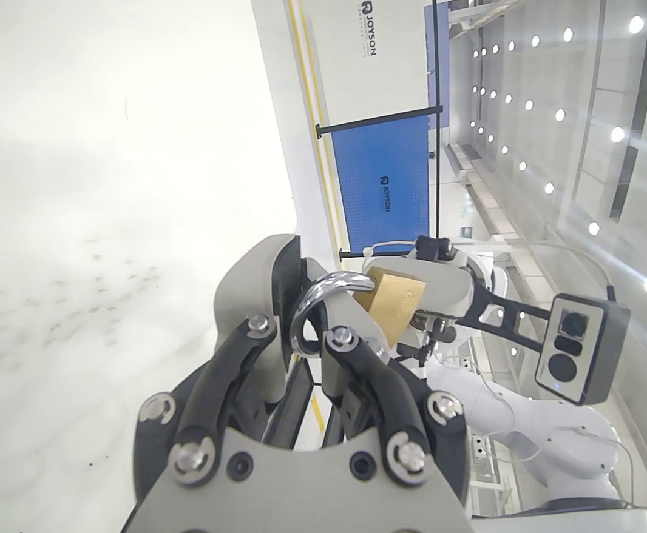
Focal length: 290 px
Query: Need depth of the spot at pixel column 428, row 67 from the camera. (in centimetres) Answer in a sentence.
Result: The camera sees the spot at pixel column 428, row 67 at a depth of 243 cm.
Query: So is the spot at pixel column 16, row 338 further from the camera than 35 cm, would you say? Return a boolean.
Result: False
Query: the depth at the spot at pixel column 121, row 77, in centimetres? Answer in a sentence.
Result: From the lens, the spot at pixel column 121, row 77 is about 24 cm away.
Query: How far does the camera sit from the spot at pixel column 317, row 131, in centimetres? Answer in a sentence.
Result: Seen from the camera, the spot at pixel column 317, row 131 lies at a depth of 297 cm.
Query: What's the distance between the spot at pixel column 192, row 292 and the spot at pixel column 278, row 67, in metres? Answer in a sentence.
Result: Going straight from the spot at pixel column 192, row 292 to the spot at pixel column 278, row 67 covers 2.37 m.
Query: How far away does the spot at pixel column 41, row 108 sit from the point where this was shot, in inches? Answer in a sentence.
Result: The z-distance from the camera to the spot at pixel column 41, row 108 is 7 in.
